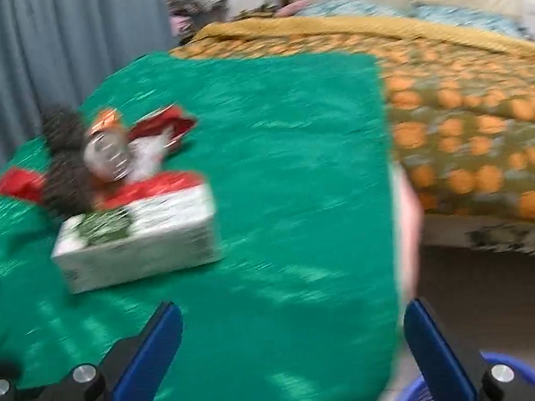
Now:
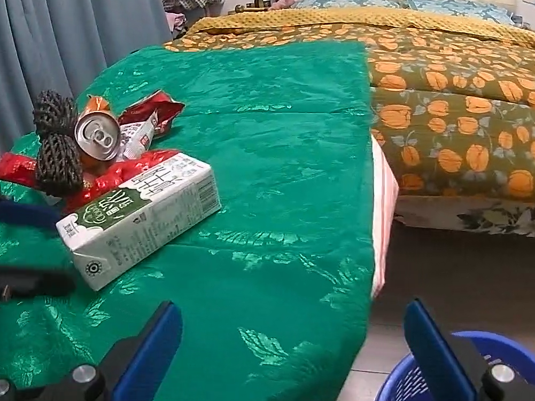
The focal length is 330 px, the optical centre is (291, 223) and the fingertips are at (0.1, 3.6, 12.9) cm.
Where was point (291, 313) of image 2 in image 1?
[316, 352]
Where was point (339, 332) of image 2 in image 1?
[363, 371]
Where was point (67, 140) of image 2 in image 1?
[77, 158]
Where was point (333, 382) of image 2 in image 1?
out of view
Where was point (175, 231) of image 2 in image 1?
[190, 259]
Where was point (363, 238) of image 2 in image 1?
[389, 274]
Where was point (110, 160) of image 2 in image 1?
[122, 178]
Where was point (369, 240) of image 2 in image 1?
[394, 275]
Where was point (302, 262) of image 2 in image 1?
[327, 300]
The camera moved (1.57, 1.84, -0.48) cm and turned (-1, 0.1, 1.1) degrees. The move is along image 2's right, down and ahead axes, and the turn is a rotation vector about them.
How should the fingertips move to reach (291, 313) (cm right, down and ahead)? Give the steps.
Same point in image 1: (316, 352)
Lens distortion: too large to triangulate
Depth by eye: about 17.3 cm
Right of the camera: about 0.0 cm
Down from the camera: about 4.9 cm
Offset = (right, down, depth) - fingertips = (0.0, 4.9, 17.3) - (0.1, 3.6, 12.9) = (-0.1, 1.3, 4.4) cm
Between the fingers? no
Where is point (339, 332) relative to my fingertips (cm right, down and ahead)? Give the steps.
Same point in image 1: (363, 371)
Lens distortion: too large to triangulate
Depth by eye: about 16.4 cm
Right of the camera: about 2.5 cm
Down from the camera: about 5.7 cm
Offset = (right, down, depth) - fingertips = (2.5, 5.7, 16.4) - (0.1, 3.6, 12.9) = (2.4, 2.1, 3.5) cm
Between the fingers? no
